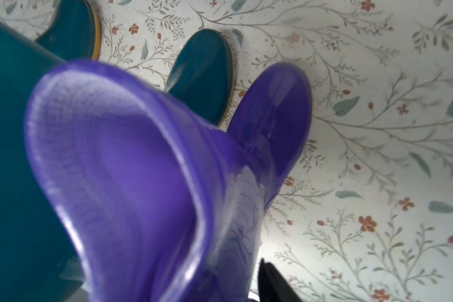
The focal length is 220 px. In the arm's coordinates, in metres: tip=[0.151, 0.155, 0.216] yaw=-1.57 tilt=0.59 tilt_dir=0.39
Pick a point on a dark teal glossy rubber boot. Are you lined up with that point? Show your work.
Dark teal glossy rubber boot: at (200, 77)
Where the gripper would land: (243, 204)
Gap right in the image ≈ -0.046 m
Gap up in the image ≈ 0.147 m
Image right, in the arm's axes = (cos(yaw), sin(yaw)) = (cos(-1.57), sin(-1.57)) = (0.001, -1.000)
Image up, in the arm's axes = (-sin(yaw), cos(yaw)) = (1.000, 0.001)
Move = gap right * image right + gap up * image up = -0.046 * (0.001, -1.000) + 0.147 * (1.000, 0.001) = (0.147, 0.046) m
Target = tip + move = (0.151, 0.155) + (0.147, 0.046) = (0.298, 0.201) m
Length of the move = sqrt(0.147^2 + 0.046^2) = 0.154 m
Lined up (within 0.02 m)? 0.154 >= 0.02, so no
